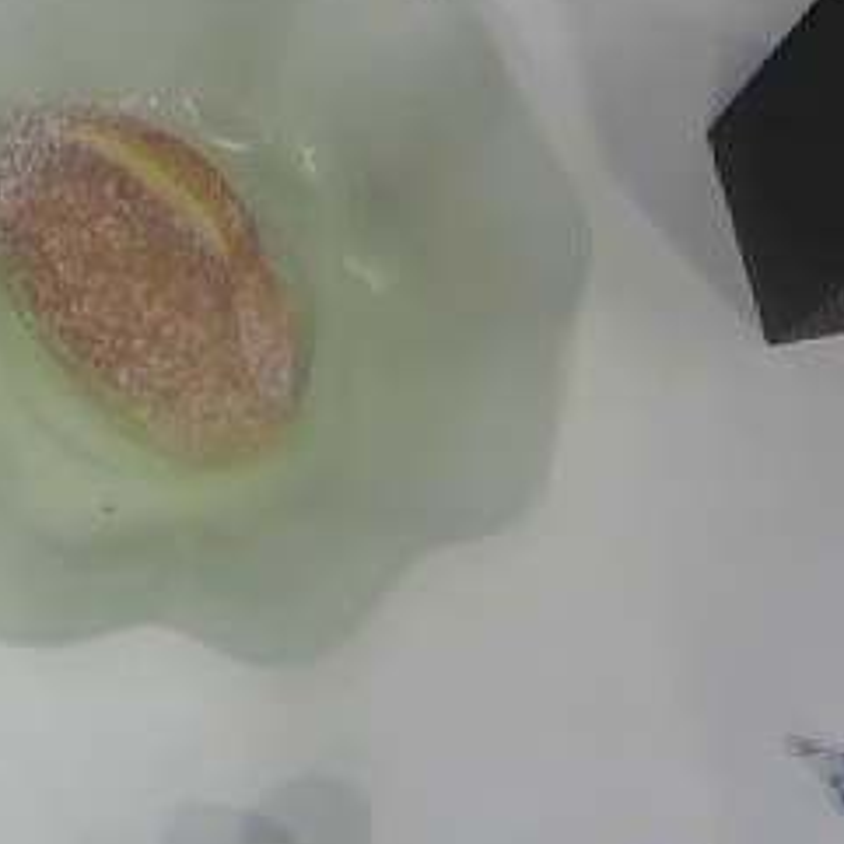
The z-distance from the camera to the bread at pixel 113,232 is 0.428 metres.
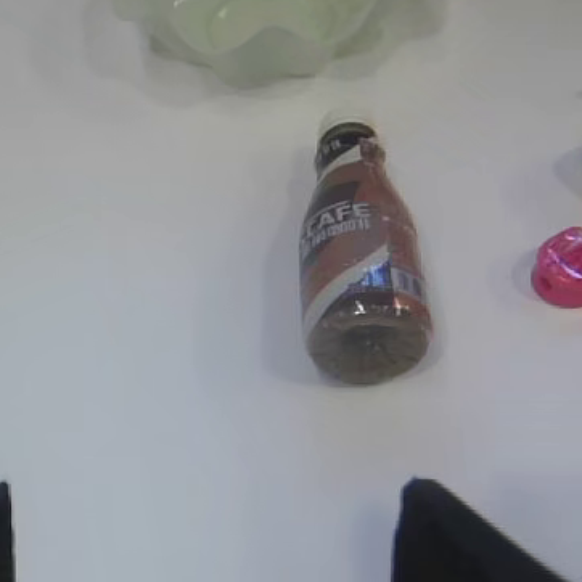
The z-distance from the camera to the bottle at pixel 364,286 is 0.348 metres.
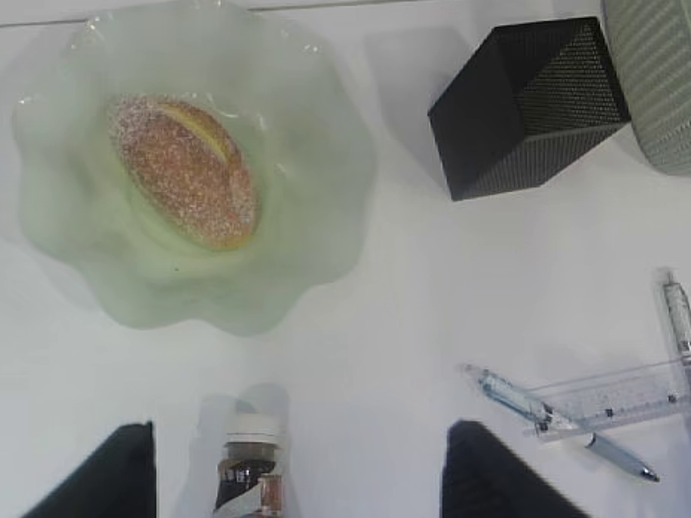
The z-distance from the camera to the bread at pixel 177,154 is 0.425 metres.
